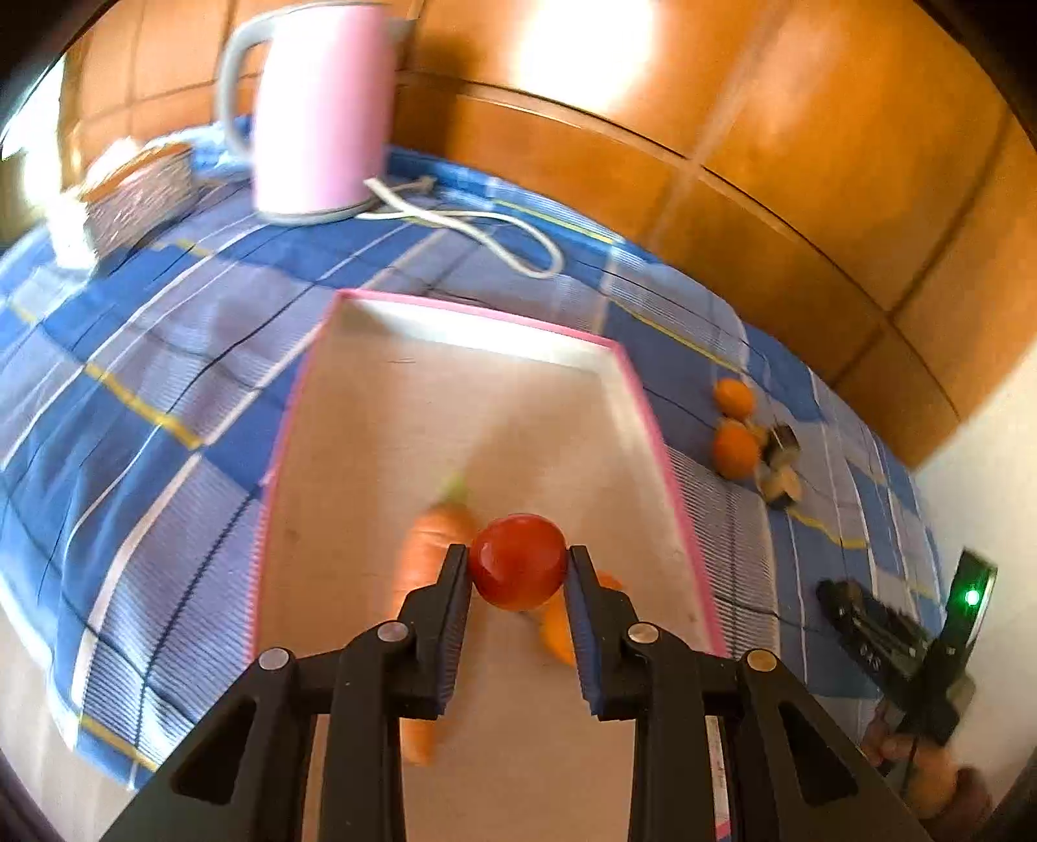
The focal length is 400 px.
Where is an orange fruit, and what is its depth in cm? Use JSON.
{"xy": [736, 448], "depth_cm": 25.4}
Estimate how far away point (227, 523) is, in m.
0.143
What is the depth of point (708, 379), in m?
0.345
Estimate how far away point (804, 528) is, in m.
0.275
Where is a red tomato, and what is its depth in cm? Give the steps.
Pixel: (516, 559)
Endpoints: (468, 562), (566, 562)
Size in pixels = 566 - 468 = 98 px
Actual size ≈ 2.8 cm
Distance from the camera = focal length * actual size / size in pixels = 400 * 2.8 / 98 = 11.4 cm
